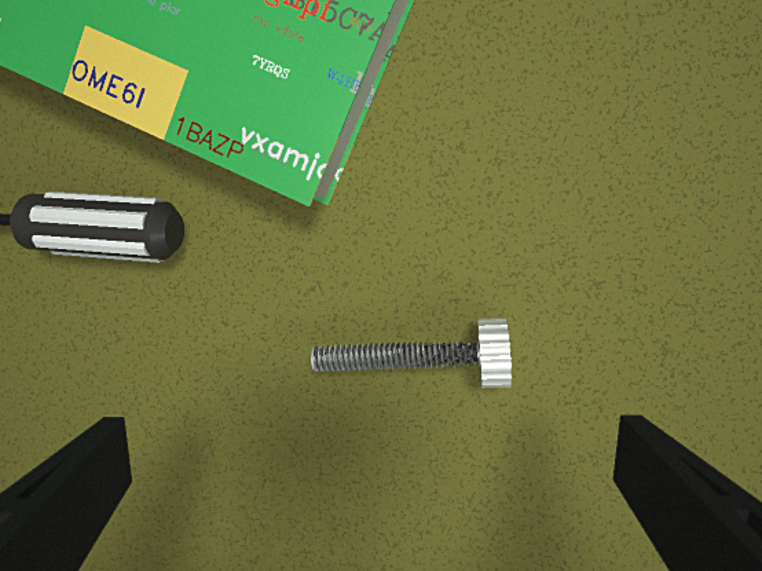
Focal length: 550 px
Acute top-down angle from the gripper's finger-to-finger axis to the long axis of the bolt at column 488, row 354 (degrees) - 4 degrees
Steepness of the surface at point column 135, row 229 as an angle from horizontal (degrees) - 8 degrees
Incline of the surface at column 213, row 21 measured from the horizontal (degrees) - 0 degrees
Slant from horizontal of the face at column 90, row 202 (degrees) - 53 degrees
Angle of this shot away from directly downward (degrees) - 12 degrees
